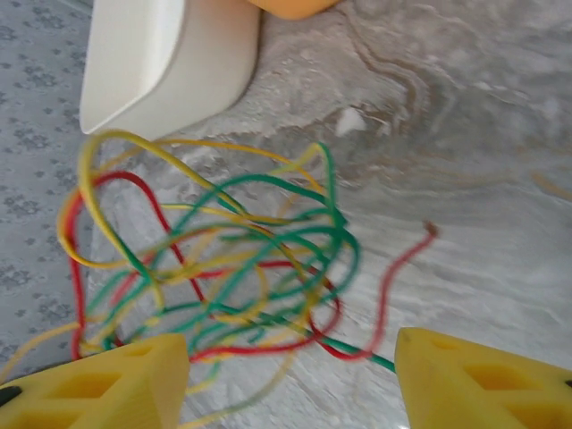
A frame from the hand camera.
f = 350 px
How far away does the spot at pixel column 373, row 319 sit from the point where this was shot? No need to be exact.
19 centimeters
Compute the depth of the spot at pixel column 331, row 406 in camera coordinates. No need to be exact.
20 centimeters
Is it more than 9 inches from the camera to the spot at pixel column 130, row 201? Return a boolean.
true
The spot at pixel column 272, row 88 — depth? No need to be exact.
28 centimeters
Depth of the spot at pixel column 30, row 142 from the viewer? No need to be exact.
59 centimeters
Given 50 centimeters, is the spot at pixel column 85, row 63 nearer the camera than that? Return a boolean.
false
